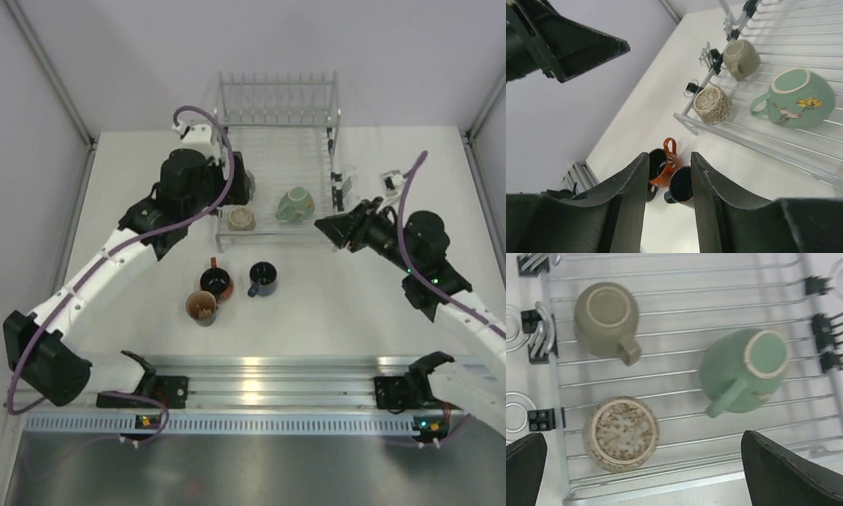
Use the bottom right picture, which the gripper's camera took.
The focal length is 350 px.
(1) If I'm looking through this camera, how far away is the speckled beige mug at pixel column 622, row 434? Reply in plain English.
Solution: The distance from the camera to the speckled beige mug at pixel column 622, row 434 is 0.309 meters.
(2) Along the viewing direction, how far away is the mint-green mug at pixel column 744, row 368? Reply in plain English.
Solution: Relative to the camera, the mint-green mug at pixel column 744, row 368 sits at a depth of 0.318 meters.
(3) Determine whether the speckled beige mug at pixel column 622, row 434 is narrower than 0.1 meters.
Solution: yes
